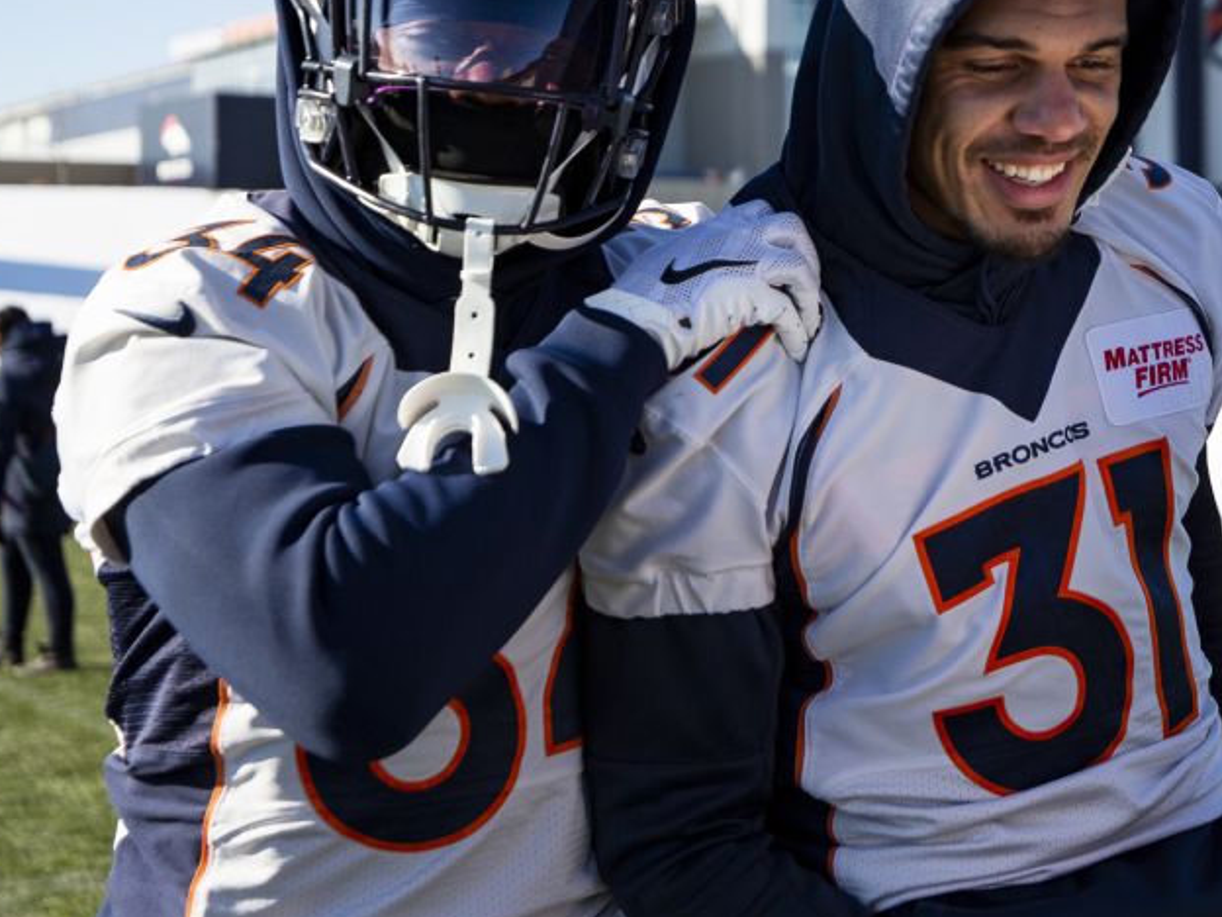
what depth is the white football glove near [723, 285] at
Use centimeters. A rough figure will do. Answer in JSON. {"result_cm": 184}
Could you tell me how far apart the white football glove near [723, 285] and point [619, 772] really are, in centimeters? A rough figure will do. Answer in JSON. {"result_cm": 38}
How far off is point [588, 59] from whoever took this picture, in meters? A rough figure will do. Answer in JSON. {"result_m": 1.95}
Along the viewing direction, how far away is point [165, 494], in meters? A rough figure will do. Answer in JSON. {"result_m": 1.70}
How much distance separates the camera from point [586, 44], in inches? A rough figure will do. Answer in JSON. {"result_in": 77}
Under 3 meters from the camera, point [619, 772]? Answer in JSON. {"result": true}
